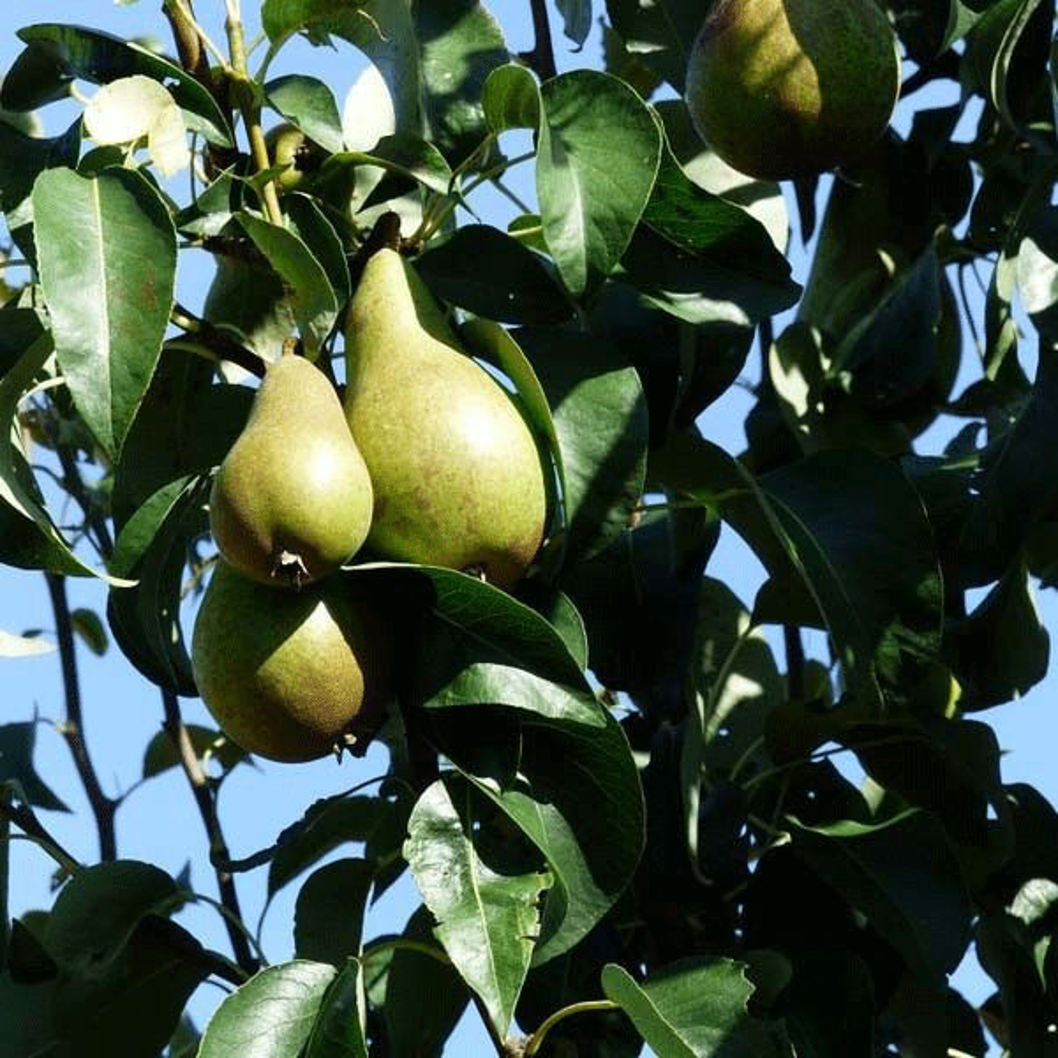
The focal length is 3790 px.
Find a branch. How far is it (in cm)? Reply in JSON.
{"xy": [76, 716], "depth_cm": 149.9}
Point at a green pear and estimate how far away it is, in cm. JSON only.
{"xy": [436, 436], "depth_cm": 109.3}
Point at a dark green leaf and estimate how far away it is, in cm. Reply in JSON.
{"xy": [104, 290], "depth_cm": 108.7}
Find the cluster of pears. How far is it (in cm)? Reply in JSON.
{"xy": [346, 499], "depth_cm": 106.6}
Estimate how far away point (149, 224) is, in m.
1.105
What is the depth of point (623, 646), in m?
1.311
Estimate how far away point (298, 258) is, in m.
1.136
